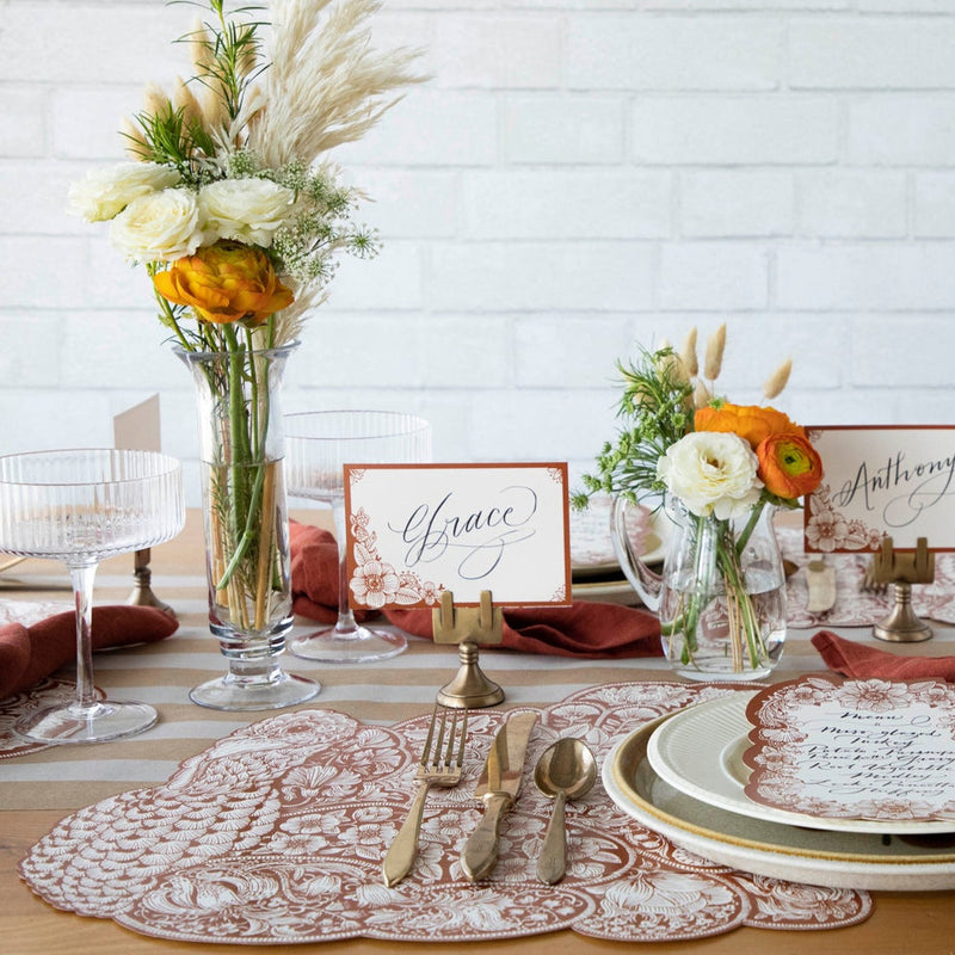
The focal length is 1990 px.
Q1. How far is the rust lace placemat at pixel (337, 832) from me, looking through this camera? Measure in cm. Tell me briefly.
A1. Maybe 89.2 centimeters.

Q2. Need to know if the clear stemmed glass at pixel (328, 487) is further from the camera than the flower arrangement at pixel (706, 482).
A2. Yes.

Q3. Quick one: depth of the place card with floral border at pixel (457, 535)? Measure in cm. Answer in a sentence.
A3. That's 107.1 centimeters.

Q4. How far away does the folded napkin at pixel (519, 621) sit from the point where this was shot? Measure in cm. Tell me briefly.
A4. About 116.9 centimeters from the camera.

